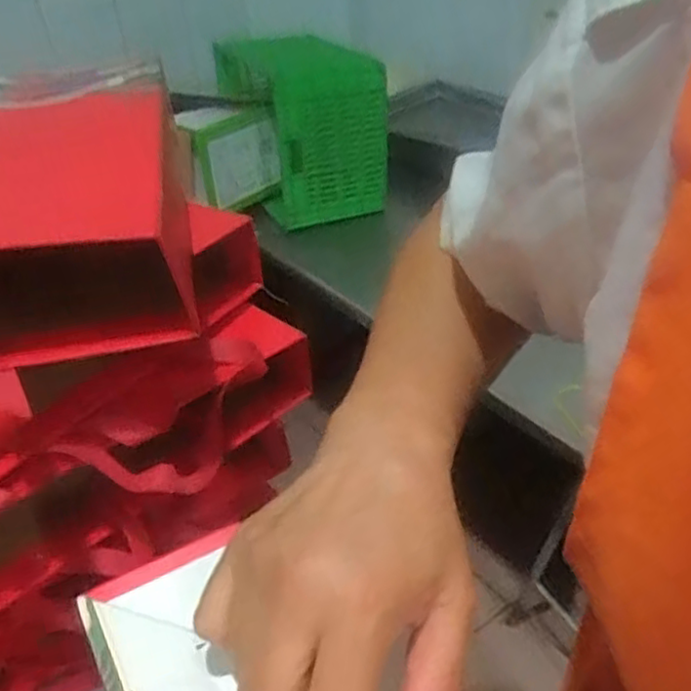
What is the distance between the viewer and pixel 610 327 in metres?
0.25

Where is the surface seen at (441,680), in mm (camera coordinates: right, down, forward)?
(35, 122, 250)

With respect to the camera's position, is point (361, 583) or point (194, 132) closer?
point (361, 583)

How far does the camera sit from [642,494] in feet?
0.77

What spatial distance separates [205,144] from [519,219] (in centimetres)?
105.3

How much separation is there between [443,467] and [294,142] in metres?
1.04

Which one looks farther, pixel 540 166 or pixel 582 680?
pixel 582 680

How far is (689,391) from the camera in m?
0.21

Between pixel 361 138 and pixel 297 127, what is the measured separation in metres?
0.17

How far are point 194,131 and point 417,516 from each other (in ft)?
3.53

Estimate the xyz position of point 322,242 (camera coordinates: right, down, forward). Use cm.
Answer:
(-4.7, -21.0, 140.2)

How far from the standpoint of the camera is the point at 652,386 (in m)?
0.23

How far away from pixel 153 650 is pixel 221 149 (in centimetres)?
111.3

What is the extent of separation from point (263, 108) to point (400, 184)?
1.083ft

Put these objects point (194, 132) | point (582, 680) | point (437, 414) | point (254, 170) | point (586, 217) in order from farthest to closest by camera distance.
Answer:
point (254, 170), point (194, 132), point (582, 680), point (437, 414), point (586, 217)

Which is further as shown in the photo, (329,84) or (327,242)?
(327,242)

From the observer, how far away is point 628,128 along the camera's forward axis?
23.8 centimetres

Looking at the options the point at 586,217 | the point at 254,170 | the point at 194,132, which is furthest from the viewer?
the point at 254,170

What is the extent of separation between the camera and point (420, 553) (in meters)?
0.26

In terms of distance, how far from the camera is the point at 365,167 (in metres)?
1.39

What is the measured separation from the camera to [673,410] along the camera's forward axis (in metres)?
0.22

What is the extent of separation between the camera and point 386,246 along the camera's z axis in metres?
1.50

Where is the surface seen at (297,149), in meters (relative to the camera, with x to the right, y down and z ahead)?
(-0.088, -0.356, 1.250)
